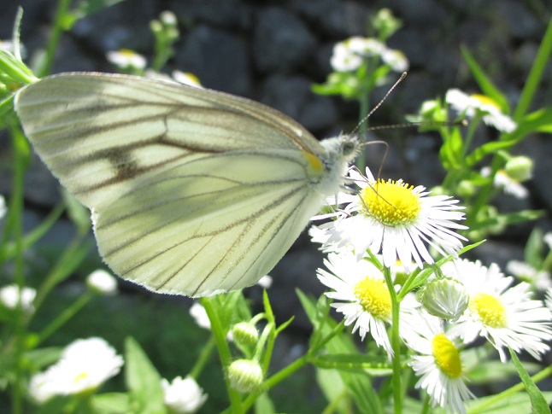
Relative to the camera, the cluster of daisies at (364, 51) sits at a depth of 0.210 m.
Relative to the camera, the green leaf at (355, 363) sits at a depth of 0.093 m.
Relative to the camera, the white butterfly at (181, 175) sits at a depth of 0.103 m.
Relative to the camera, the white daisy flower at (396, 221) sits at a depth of 0.098 m.
